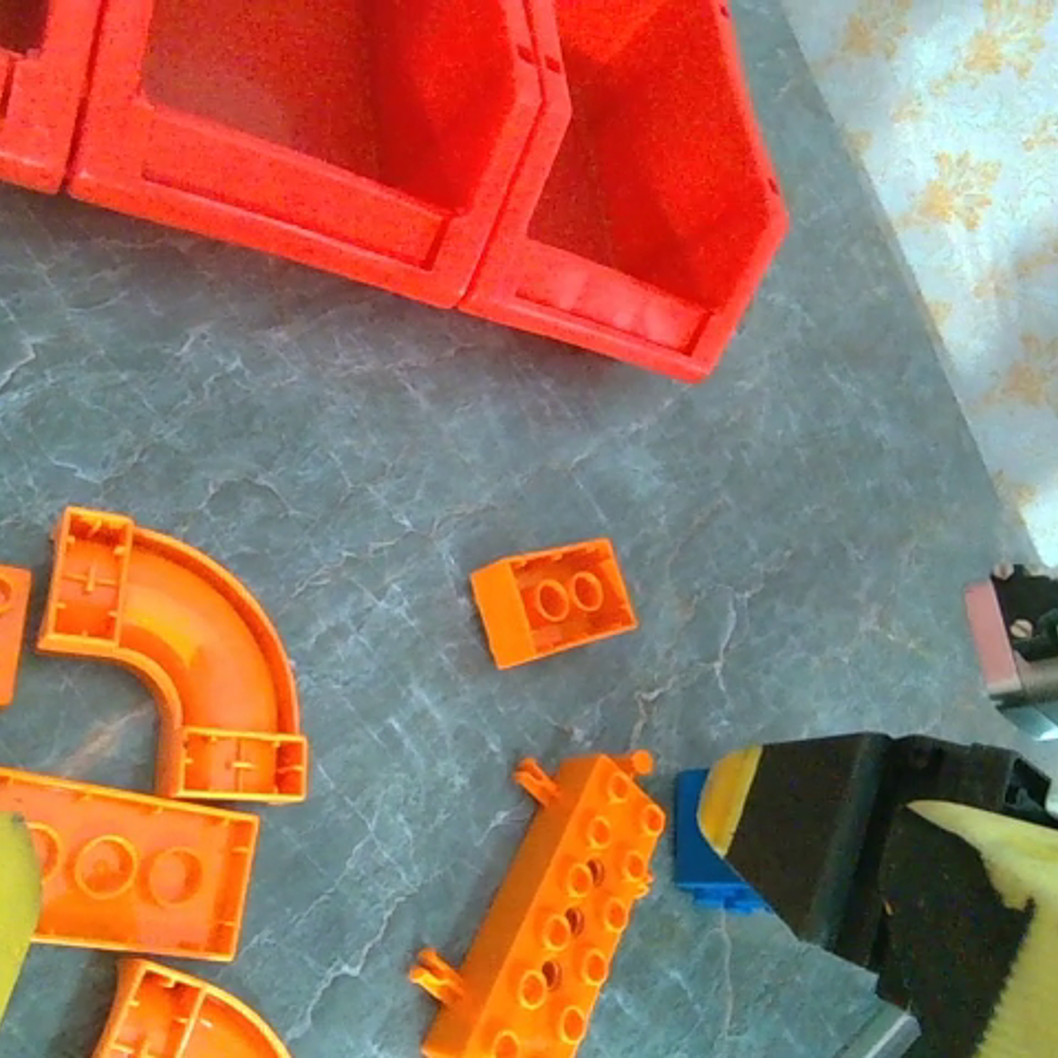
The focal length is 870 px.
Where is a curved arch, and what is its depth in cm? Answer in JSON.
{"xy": [190, 651], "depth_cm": 21.2}
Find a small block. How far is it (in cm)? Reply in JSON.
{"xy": [554, 600], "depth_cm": 27.7}
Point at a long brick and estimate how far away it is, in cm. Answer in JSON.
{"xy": [565, 915], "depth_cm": 24.7}
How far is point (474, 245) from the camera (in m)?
0.269
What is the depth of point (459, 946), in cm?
24.0
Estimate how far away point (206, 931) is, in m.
0.194
